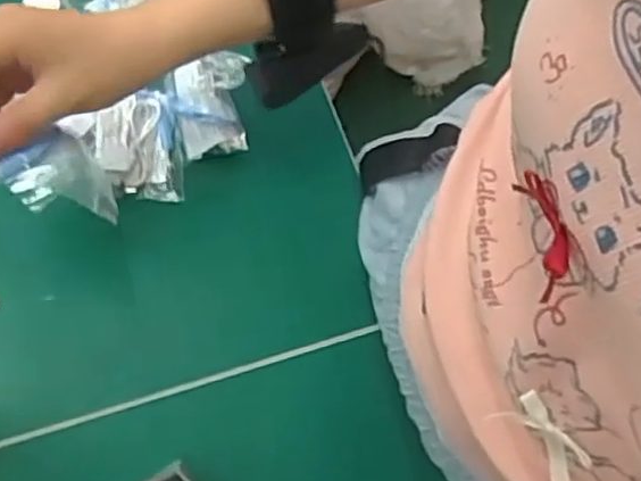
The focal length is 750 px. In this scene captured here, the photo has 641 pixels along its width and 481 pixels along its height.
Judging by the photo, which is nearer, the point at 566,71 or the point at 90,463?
the point at 566,71

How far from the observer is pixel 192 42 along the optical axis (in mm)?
377

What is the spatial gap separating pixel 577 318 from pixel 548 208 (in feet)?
0.15

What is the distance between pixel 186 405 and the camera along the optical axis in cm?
49.1

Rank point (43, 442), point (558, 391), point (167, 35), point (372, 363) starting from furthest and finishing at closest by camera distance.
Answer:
1. point (372, 363)
2. point (43, 442)
3. point (167, 35)
4. point (558, 391)

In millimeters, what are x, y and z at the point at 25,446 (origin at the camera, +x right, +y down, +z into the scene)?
(-186, 131, 461)

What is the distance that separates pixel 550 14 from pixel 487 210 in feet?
0.37

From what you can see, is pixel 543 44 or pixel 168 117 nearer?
pixel 543 44

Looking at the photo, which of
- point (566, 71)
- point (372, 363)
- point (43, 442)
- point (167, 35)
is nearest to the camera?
point (566, 71)

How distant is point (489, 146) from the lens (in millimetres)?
335

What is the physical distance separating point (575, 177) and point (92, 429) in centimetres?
35.5

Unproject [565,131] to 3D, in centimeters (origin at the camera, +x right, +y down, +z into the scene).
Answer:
(7.0, -3.2, 23.2)

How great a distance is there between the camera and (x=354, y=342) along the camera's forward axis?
519mm

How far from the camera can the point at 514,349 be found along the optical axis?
0.32 m

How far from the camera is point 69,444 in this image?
0.47 meters

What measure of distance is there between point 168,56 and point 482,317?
0.20 m

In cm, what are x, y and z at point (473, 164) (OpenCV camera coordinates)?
(6.6, -3.4, 34.4)

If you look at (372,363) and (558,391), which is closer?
(558,391)

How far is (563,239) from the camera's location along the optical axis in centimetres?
24.2

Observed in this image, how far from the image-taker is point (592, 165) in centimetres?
22.5

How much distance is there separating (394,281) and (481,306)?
0.11m

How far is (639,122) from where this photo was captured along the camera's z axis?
0.21 meters

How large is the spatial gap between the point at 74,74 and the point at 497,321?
0.22 m
